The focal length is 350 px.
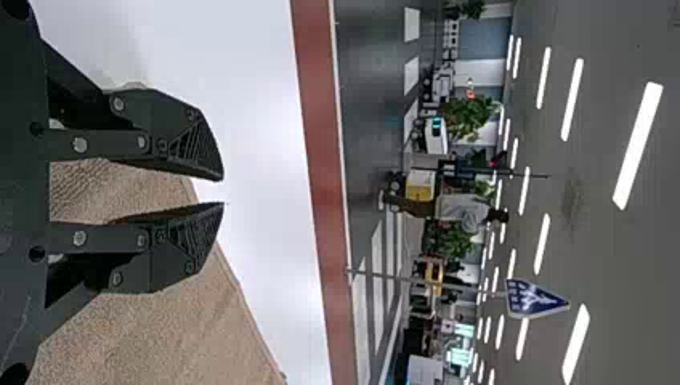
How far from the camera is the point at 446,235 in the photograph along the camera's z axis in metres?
10.346

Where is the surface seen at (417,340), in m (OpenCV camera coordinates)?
(1.912, 3.699, 8.533)

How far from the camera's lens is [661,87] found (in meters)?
3.039

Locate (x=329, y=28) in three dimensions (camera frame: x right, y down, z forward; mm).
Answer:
(-91, -1386, 2942)

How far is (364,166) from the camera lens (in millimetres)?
4257

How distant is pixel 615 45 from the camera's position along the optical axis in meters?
4.078

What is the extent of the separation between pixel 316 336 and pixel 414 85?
287.97 inches

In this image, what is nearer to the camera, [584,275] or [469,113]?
[584,275]

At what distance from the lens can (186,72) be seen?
0.963 ft

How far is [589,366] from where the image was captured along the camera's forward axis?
406.9cm

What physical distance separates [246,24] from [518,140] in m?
10.682

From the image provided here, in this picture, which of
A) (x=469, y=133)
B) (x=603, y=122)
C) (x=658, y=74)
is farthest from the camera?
(x=469, y=133)

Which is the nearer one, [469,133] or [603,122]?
[603,122]

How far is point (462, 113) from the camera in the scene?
8763 mm

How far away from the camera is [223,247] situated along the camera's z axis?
36.1cm

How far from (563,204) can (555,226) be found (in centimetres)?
51.3

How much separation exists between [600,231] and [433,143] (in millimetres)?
3485

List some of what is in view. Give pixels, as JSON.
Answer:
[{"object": "towel", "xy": [172, 329]}]
